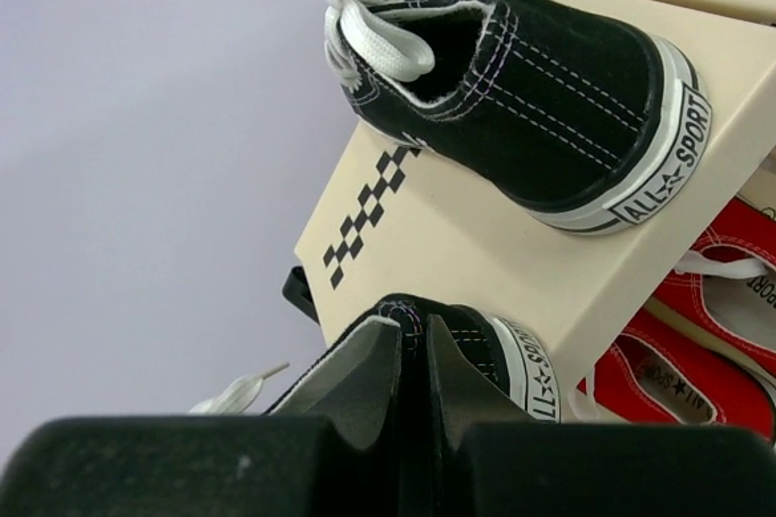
A rope from the camera is just long enough to reach the checkered strip. Would it reach the black sneaker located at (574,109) too?
=> yes
Is the right half of the image free of the black sneaker?
=> no
Raising the minimum range of a depth filter until one of the checkered strip or the black sneaker is dropped, which goes first?
=> the black sneaker
A point further along the ray from the black sneaker past the checkered strip lies on which side of the checkered strip, right or left?
=> left
